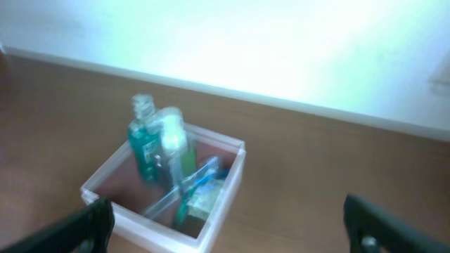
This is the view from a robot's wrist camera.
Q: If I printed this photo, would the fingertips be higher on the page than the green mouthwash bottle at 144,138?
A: no
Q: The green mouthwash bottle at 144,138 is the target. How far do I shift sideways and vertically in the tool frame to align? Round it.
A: left: 14 cm, down: 11 cm
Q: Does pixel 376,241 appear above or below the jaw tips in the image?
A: below
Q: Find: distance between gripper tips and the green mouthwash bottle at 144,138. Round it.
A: 32 cm
